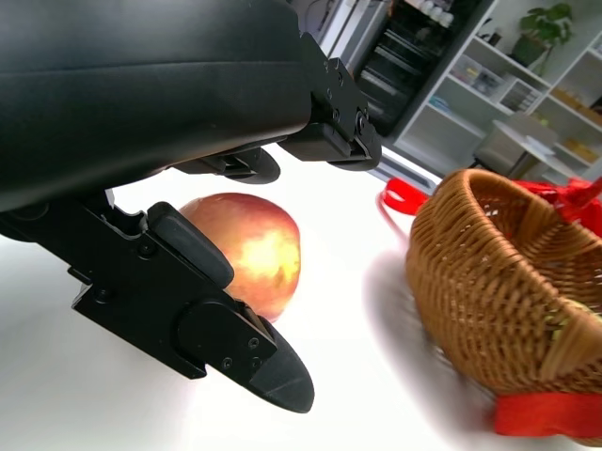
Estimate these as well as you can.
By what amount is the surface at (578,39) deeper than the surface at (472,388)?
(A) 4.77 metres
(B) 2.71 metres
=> (B) 2.71 metres
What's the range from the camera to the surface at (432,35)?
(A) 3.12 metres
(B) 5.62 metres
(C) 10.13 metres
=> (A) 3.12 metres
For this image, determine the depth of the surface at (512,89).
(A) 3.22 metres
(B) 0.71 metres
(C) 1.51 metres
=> (A) 3.22 metres
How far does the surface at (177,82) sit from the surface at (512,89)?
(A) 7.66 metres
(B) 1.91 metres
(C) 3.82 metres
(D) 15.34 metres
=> (C) 3.82 metres
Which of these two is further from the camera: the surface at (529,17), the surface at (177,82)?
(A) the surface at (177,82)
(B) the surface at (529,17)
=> (B) the surface at (529,17)
